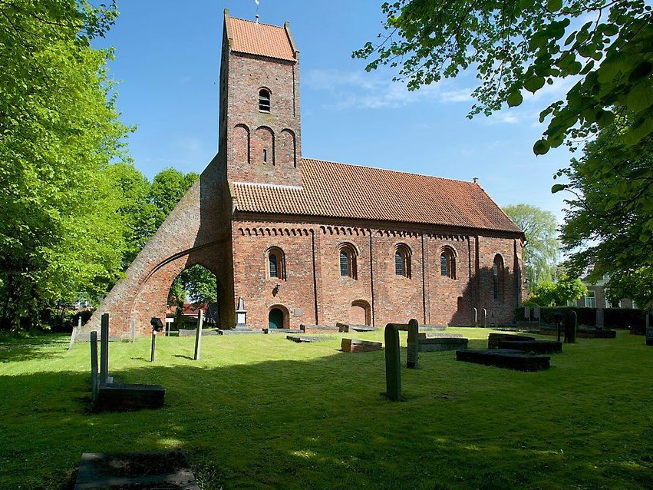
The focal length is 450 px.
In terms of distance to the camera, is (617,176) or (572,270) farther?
(572,270)

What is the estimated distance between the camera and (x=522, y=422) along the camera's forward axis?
6025 millimetres

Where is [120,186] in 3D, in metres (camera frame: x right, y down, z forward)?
(-12.27, -3.50, 26.42)

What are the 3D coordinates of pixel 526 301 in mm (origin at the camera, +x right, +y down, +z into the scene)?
(14325, 4063, 33546)

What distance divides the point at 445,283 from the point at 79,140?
23.6 metres

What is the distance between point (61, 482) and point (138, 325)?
22300 mm

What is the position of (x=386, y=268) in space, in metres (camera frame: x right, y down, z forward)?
(3.72, 1.46, 28.70)

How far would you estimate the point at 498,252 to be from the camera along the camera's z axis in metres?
33.2

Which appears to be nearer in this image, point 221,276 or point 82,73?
point 82,73

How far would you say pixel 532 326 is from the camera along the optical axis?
27.8 meters

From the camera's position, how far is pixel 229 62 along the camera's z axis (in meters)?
27.1

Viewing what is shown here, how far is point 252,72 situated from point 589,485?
1087 inches

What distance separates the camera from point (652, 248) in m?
7.25

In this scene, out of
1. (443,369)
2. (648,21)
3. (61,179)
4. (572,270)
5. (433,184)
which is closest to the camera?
(648,21)

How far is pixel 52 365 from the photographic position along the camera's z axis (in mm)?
12177

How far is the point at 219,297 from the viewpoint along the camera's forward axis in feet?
91.1

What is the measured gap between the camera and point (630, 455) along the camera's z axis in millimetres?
4954

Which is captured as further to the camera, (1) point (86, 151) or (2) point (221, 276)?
(2) point (221, 276)

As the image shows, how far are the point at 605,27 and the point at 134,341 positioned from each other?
2012 centimetres

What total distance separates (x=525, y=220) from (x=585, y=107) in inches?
2008

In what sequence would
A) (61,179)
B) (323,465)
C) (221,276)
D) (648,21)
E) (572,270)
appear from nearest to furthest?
(648,21) → (323,465) → (61,179) → (572,270) → (221,276)

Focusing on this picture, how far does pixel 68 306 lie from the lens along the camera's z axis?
34.1m

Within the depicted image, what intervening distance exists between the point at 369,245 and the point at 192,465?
24302mm
